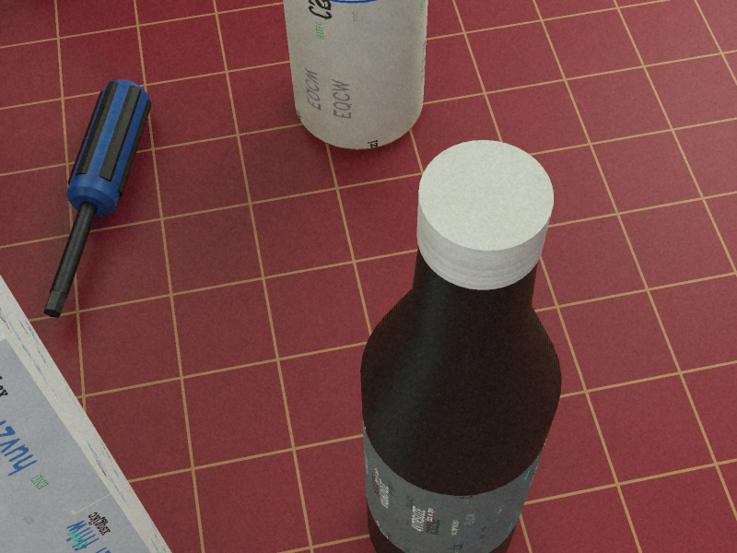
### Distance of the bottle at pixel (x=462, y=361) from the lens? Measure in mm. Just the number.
272

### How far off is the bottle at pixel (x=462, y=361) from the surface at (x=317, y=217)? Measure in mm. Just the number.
248

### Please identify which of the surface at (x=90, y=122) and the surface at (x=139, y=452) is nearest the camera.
surface at (x=139, y=452)

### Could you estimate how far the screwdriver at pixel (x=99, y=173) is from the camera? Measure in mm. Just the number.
495

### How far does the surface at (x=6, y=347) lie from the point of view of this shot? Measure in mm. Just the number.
155

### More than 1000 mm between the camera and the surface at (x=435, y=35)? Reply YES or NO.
NO

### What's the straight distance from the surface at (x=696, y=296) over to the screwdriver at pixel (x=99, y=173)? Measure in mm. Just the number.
284

